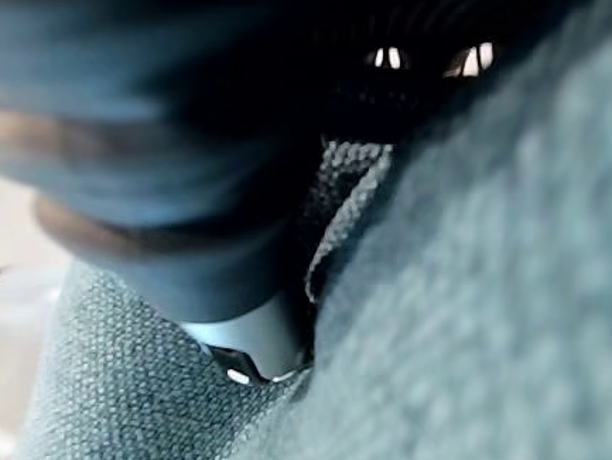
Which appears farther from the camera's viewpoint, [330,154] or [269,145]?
[330,154]

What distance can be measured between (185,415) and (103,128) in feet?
0.270

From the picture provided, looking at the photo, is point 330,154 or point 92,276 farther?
point 92,276

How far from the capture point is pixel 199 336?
0.093m

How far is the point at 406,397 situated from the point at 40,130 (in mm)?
61

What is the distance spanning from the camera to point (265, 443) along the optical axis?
10.1 centimetres

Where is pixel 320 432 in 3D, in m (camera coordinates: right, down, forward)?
(0.003, 0.039, 0.082)

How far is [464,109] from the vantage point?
0.067 metres

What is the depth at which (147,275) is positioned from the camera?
7.7cm

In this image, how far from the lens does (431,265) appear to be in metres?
0.065

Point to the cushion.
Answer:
[465,346]

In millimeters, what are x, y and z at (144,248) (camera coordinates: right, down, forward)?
(-25, 3, 73)

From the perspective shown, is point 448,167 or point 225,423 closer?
point 448,167

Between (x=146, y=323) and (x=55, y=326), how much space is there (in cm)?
3.6

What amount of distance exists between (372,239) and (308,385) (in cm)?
3.7

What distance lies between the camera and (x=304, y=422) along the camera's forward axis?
0.089m

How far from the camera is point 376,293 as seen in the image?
0.076 metres

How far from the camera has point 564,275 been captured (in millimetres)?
46
